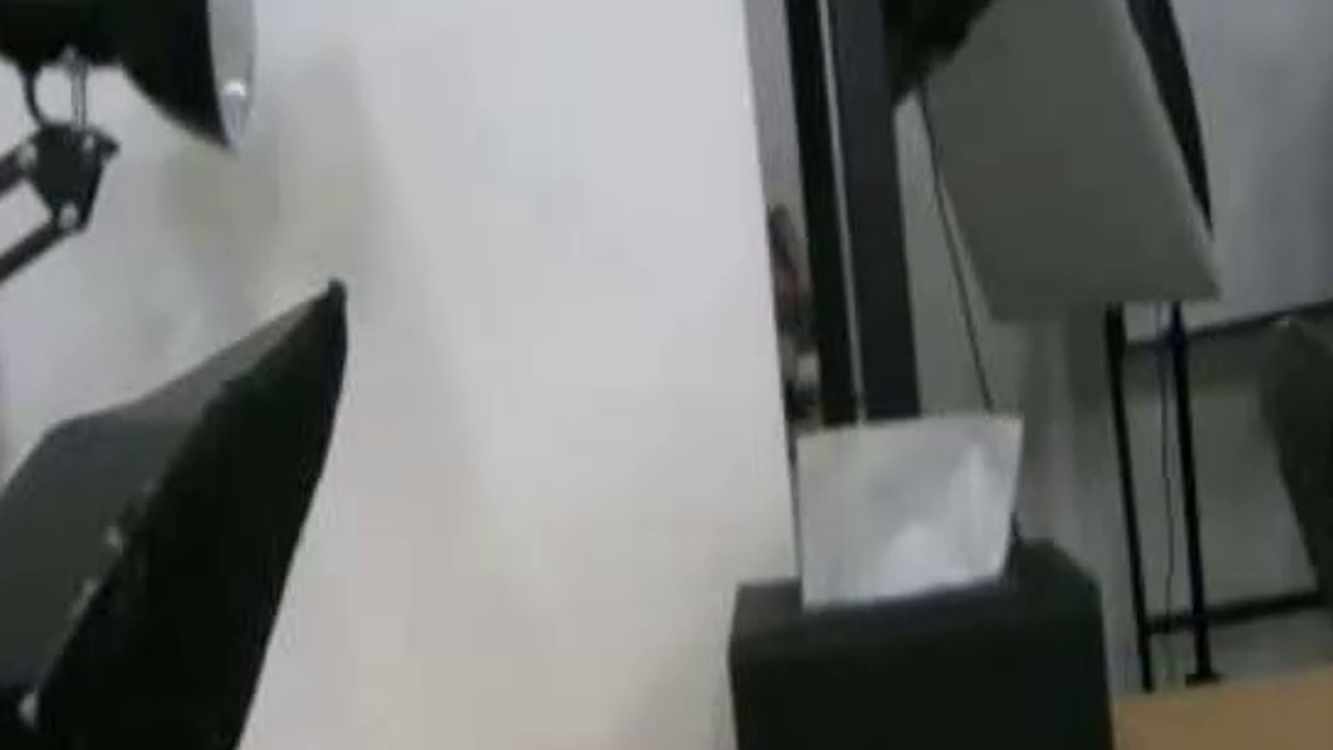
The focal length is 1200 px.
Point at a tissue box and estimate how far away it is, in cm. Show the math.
Pixel: (944, 712)
Edges: (737, 726), (1105, 672)
Span in pixels = sqrt((1105 - 737)^2 + (726 - 672)^2) = 372 px
Real span ≈ 19.8 cm
Depth = focal length * real span / span in pixels = 1200 * 19.8 / 372 = 63.9 cm
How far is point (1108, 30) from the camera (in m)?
1.708
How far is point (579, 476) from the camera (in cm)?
81.3
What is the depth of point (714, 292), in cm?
80.6
